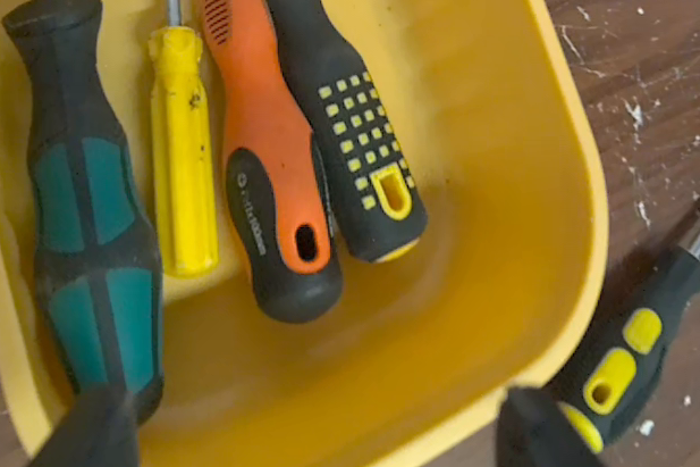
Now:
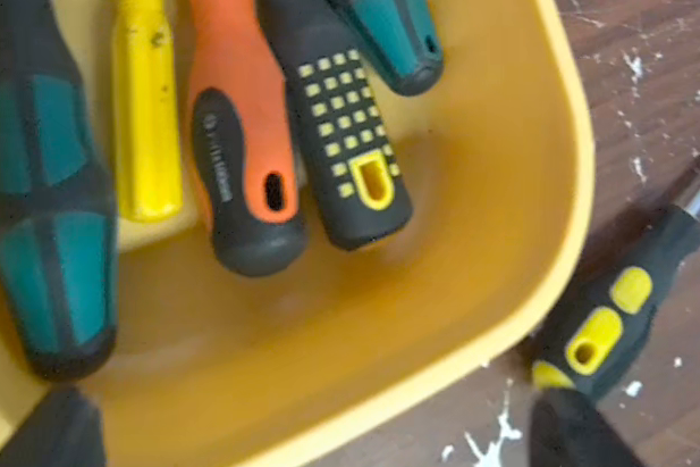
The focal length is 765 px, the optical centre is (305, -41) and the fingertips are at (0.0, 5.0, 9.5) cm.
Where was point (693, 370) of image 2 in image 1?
out of view
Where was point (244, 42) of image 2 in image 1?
[271, 101]
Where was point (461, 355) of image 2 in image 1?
[490, 397]
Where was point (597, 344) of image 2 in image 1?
[613, 384]
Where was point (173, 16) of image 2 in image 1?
[207, 78]
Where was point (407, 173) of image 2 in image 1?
[425, 198]
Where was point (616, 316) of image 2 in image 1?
[629, 356]
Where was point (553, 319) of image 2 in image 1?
[572, 363]
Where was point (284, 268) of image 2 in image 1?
[318, 316]
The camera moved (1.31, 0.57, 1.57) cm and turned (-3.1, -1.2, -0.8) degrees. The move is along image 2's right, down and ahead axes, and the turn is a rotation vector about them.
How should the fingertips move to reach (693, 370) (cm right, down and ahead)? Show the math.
Match in image 1: out of view, so can't triangulate
Estimated depth ≈ 28.2 cm
Right of the camera ≈ 14.3 cm
Down from the camera ≈ 14.1 cm
From the fingertips = (right, down, depth) - fingertips = (14.3, 14.1, 28.2) - (0.0, 5.0, 9.5) = (14.3, 9.1, 18.7) cm
Between the fingers? no
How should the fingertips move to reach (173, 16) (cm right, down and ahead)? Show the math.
Match in image 1: (207, 78)
Lens distortion: small
Without the rotation = (207, 78) rotated by (3.1, 1.2, 0.8) degrees = (223, 34)
Parallax in x = 223 - 173 = 50 px
Pixels from centre = 223 - 305 = -82 px
Depth = (focal length · move right - pixels from centre · move ahead) / parallax = (765 · 1.31 - (-82) · 1.57) / 50 = (1002.15 - (-128.74)) / 50 = 1130.89 / 50 = 22.6 cm
Right of the camera = (x - centre x) · depth / focal length = (173 - 305) · 22.6 / 765 = -3.9 cm
Down from the camera = (y - centre y) · depth / focal length = (16 - (-41)) · 22.6 / 765 = 1.7 cm
From the fingertips = (right, down, depth) - fingertips = (-3.9, 1.7, 22.6) - (0.0, 5.0, 9.5) = (-3.9, -3.3, 13.1) cm
Between the fingers? no
